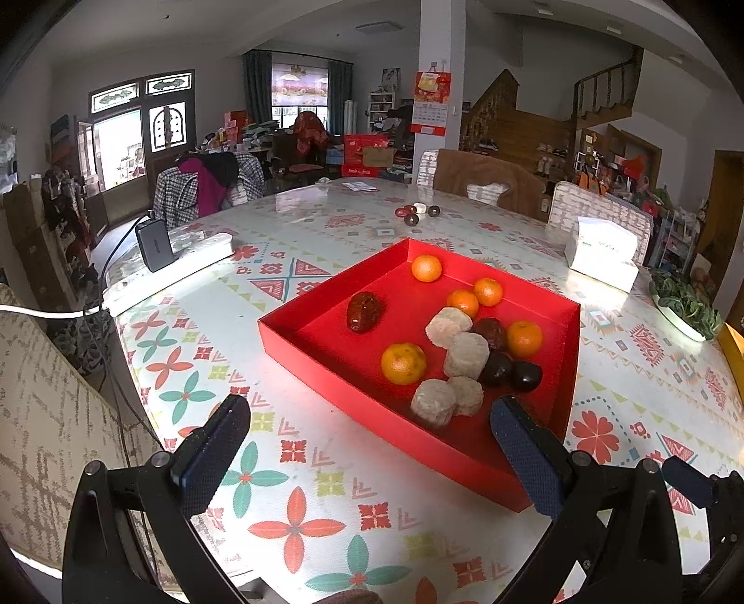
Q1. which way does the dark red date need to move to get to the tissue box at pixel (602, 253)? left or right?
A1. right

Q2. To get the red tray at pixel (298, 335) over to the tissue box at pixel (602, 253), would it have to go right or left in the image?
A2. right

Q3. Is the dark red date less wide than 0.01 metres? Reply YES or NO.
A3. NO

